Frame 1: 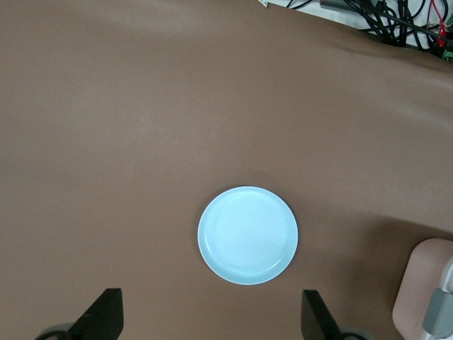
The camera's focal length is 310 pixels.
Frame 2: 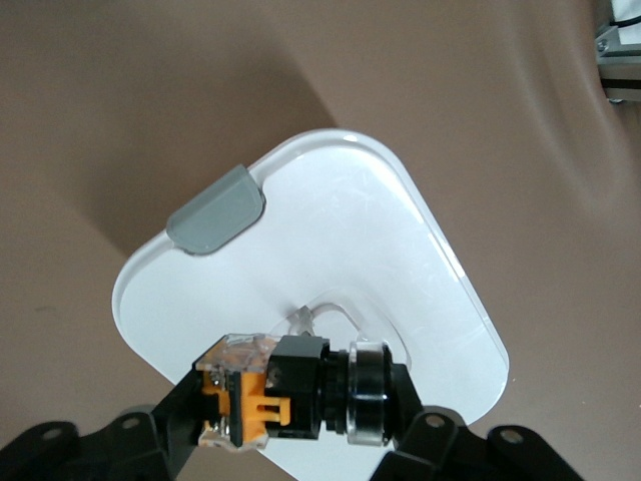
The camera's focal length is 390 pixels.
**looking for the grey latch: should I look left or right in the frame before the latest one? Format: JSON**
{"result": "right"}

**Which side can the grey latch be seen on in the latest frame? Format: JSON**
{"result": "left"}

